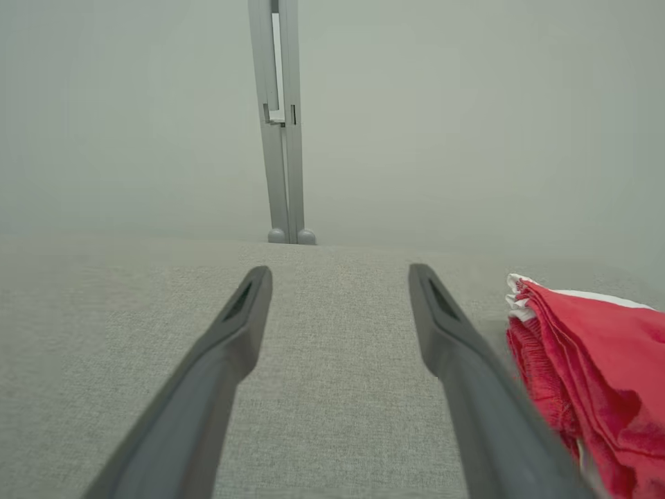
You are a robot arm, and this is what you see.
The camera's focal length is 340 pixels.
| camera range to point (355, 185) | 27.9 inches |
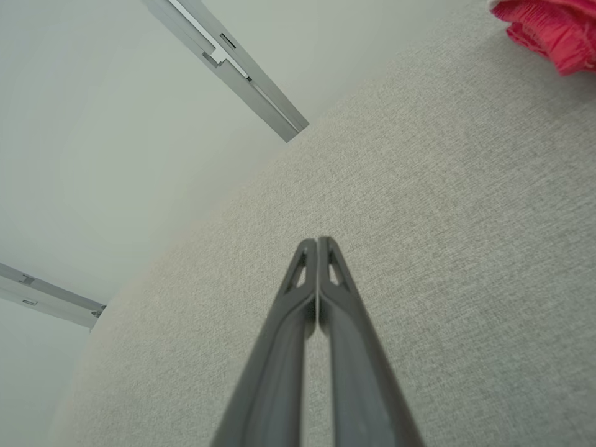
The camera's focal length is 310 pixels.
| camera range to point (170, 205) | 34.2 inches |
